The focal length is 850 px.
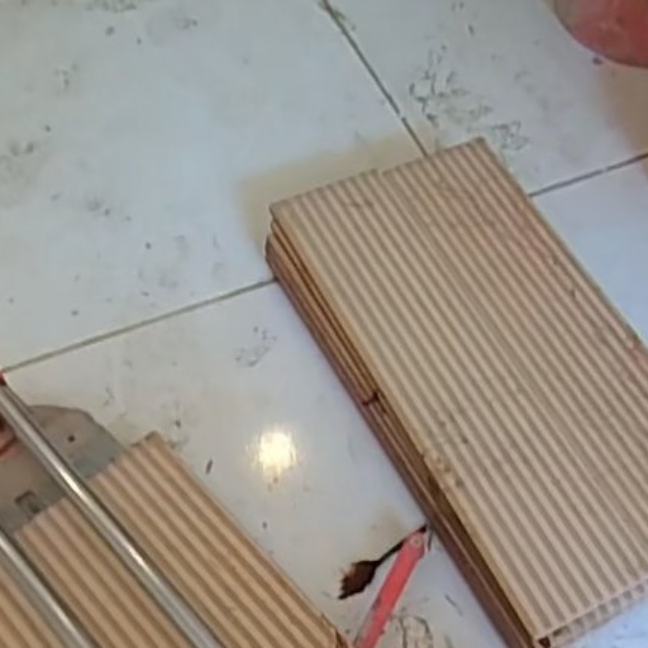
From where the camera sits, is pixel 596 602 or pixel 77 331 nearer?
pixel 596 602

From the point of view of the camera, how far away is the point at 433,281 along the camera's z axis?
0.679m

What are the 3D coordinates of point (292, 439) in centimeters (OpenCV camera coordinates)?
(-2.3, 9.2, 66.3)

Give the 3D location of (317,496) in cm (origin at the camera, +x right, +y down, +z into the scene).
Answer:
(-0.3, 13.3, 63.8)

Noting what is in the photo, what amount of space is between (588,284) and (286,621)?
0.349 metres

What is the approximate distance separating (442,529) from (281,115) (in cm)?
46.4

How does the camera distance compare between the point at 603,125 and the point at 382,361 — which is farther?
the point at 603,125

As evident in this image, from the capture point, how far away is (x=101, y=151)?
843 millimetres

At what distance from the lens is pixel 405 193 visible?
726mm

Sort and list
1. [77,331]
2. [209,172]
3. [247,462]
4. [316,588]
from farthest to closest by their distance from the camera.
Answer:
[209,172], [77,331], [247,462], [316,588]

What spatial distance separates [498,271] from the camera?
2.237ft

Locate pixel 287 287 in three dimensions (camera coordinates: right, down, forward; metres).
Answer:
(-0.028, -0.027, 0.723)

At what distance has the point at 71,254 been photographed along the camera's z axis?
0.774m

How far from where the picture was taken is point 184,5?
3.163 ft

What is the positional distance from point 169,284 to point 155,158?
0.148m

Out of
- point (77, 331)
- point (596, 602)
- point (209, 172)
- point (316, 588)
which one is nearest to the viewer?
point (596, 602)

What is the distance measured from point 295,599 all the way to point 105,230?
1.285ft

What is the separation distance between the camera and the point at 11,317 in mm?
735

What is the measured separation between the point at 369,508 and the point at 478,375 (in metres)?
0.130

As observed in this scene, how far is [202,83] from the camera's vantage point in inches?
35.25

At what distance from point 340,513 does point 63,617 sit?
0.205 meters

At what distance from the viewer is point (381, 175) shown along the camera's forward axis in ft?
2.417

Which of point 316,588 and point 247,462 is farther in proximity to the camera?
point 247,462
